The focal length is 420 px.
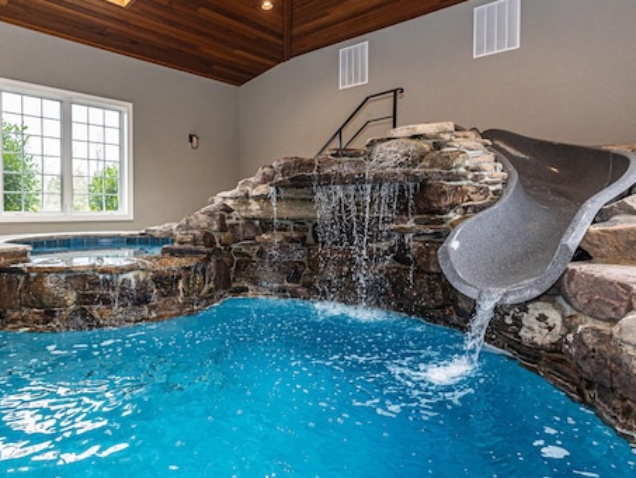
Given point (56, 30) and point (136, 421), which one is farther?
point (56, 30)

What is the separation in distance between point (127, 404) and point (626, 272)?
2260mm

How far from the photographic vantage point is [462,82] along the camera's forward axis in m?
5.40

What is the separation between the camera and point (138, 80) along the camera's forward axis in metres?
6.43

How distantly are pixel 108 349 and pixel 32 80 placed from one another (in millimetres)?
4677

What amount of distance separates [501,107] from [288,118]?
136 inches

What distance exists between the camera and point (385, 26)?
19.5 ft

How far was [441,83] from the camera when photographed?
5.57 m

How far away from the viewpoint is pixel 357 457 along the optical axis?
4.79 ft

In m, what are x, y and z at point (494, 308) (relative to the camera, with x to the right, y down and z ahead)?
(1.03, 0.41, 2.55)

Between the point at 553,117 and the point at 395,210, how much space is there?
2480 mm

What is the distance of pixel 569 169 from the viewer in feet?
12.2

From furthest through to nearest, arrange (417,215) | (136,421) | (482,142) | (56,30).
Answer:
1. (56,30)
2. (482,142)
3. (417,215)
4. (136,421)

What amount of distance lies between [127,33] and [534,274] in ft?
19.1

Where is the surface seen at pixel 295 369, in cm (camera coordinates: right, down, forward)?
(-12, 69, 221)

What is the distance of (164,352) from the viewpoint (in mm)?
2415

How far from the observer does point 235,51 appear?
21.7ft

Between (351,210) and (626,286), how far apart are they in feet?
7.45

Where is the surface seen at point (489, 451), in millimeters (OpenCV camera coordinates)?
(604, 759, 1531)

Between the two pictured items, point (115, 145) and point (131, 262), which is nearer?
point (131, 262)

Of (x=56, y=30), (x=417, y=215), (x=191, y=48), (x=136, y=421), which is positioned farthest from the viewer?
(x=191, y=48)

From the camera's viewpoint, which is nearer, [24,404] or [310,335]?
[24,404]

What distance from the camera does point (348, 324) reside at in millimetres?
3103
